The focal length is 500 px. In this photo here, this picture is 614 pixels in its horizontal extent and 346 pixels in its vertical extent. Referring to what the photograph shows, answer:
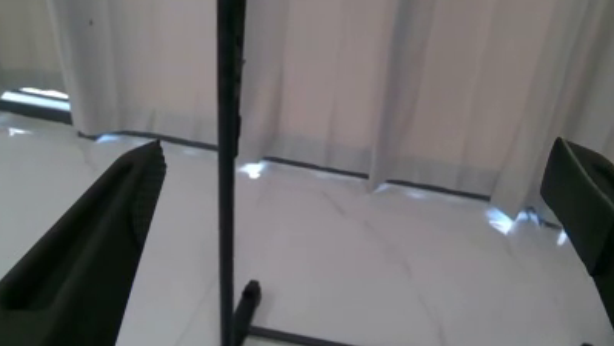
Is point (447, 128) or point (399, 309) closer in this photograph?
point (399, 309)

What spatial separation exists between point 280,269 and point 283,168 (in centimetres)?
45.8

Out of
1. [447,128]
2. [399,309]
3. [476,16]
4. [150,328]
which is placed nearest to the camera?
[150,328]

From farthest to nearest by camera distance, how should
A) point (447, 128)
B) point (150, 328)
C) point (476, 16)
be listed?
point (447, 128)
point (476, 16)
point (150, 328)

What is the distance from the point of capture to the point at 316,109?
1.55 meters

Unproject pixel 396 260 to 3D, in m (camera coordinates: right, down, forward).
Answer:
(0.231, 0.226, 1.279)

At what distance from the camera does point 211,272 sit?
3.870 ft

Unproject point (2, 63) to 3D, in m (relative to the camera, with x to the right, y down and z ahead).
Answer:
(-0.987, -0.355, 1.621)

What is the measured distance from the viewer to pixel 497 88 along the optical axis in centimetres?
140.1

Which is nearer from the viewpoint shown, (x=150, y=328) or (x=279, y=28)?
(x=150, y=328)

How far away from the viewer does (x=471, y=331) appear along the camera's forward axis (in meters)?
1.09

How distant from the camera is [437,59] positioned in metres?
1.39

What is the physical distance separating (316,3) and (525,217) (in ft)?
2.89

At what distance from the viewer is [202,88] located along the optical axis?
1.57m

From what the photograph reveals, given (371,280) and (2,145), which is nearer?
(371,280)

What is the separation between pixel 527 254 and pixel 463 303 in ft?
1.00

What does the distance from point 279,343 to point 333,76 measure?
800 millimetres

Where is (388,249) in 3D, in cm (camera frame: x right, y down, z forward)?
(21.6, 20.3, 131.2)

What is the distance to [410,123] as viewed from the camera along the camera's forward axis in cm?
150.4

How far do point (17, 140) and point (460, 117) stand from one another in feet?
4.47

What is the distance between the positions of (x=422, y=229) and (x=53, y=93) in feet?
4.12

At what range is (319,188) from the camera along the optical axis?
153.2cm

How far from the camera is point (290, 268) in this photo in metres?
1.22
